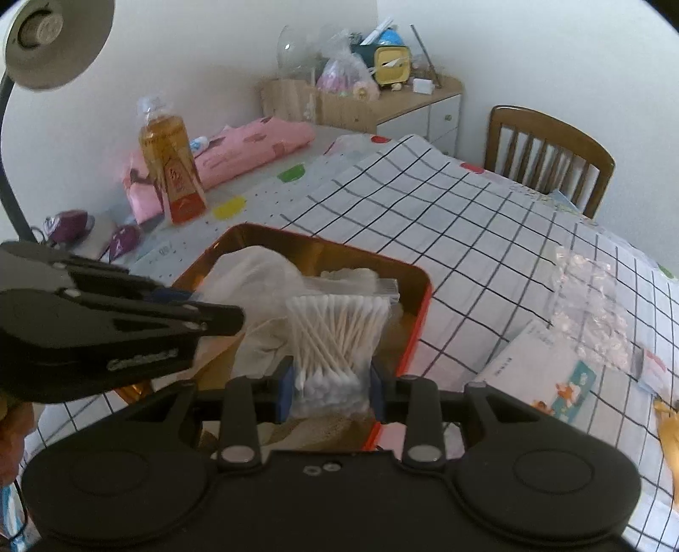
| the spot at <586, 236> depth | 341 mm |
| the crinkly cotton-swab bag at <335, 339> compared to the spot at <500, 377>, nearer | The crinkly cotton-swab bag at <335, 339> |
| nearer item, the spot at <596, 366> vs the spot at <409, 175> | The spot at <596, 366> |
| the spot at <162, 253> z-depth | 359 mm |
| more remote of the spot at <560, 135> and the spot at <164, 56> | The spot at <560, 135> |
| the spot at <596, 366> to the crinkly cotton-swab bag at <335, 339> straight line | 260 mm |
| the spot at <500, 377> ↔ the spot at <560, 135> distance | 929 mm |
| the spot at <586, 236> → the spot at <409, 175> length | 286 mm |
